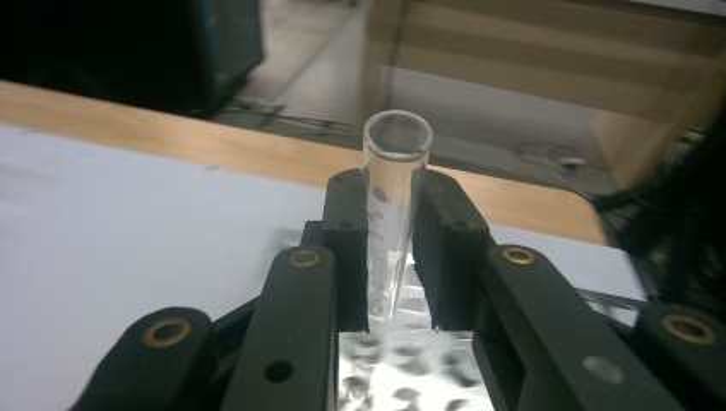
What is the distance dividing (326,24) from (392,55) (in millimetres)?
1575

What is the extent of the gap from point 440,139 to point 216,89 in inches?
39.48

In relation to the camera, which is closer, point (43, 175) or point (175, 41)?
point (43, 175)

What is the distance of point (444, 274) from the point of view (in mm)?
80

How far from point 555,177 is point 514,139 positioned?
293mm

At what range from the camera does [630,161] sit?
148.4 cm

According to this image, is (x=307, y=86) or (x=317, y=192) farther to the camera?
(x=307, y=86)

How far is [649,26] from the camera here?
1143mm

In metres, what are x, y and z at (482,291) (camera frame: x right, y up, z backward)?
(0.025, -0.018, -0.079)

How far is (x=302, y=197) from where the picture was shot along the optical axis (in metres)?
0.349

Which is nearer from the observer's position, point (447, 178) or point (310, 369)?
point (310, 369)

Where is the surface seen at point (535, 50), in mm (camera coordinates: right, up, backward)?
(588, 528, -1262)

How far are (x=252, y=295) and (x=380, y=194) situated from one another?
0.210m

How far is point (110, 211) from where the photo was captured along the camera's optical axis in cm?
31.5

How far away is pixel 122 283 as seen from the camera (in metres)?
0.267

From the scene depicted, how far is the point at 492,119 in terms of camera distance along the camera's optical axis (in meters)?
1.916

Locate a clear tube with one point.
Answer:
(392, 213)

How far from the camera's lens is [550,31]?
47.78 inches
